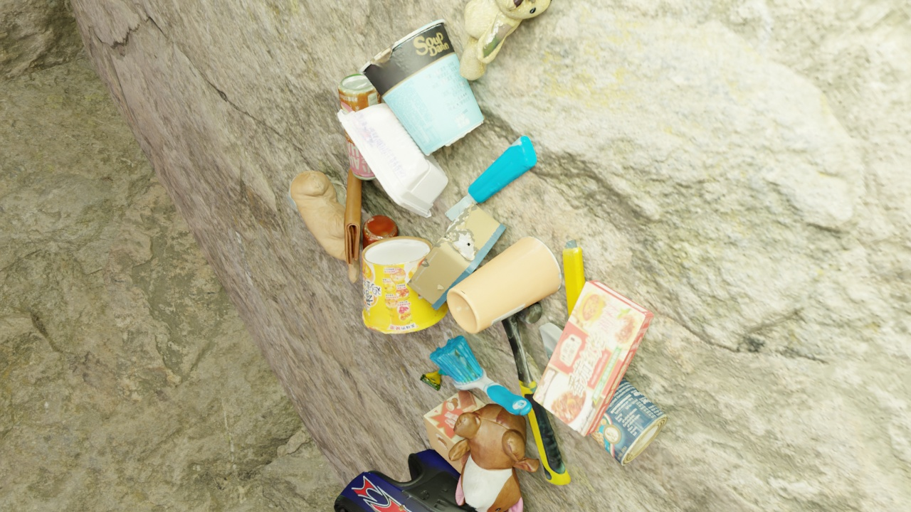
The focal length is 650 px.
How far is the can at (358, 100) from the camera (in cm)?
94.5
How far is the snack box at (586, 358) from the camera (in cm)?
70.0
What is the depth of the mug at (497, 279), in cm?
76.7
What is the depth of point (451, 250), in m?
0.835
